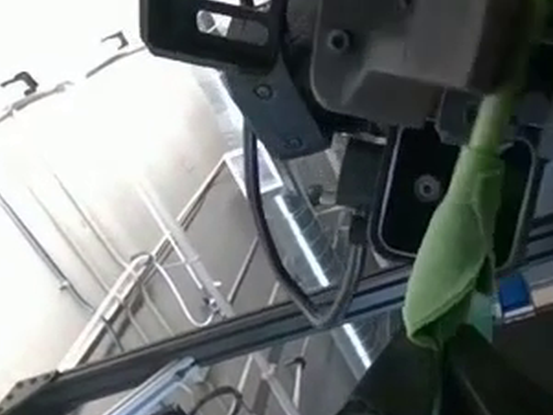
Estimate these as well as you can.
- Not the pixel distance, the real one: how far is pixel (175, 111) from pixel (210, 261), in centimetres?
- 101.9 cm
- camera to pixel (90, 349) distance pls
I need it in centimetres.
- 279.4 cm
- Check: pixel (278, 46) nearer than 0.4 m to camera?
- yes
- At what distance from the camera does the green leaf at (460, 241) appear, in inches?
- 3.8 in
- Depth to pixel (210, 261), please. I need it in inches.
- 149.0 in
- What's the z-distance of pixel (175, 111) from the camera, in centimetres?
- 405.7 cm
